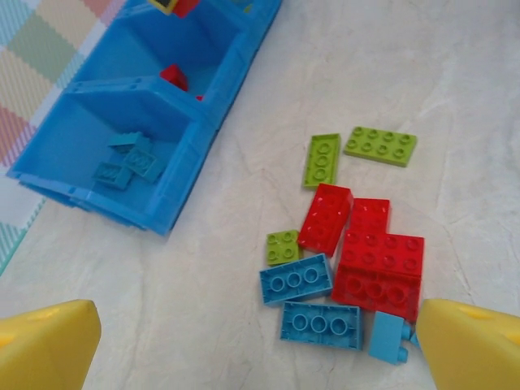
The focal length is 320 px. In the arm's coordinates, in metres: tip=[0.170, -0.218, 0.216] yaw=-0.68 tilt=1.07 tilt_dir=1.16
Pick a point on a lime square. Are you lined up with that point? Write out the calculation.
Lime square: pixel (282, 246)
Where the gripper would land if it went straight down: (368, 361)
Offset right in the picture: about -0.058 m
Offset up in the picture: about 0.099 m
Picture right, in the arm's axes = (cos(yaw), sin(yaw)) = (cos(-0.68), sin(-0.68)) = (0.778, -0.629)
Picture up, in the arm's axes = (-sin(yaw), cos(yaw)) = (0.629, 0.778)
Move = offset right * picture right + offset up * picture up = -0.058 * (0.778, -0.629) + 0.099 * (0.629, 0.778) = (0.017, 0.114) m
Goal = tip + move = (0.170, -0.218) + (0.017, 0.114) = (0.187, -0.104) m
Distance to move = sqrt(0.017^2 + 0.114^2) = 0.115 m
Lined up (within 0.02 m)? 0.115 >= 0.02, so no
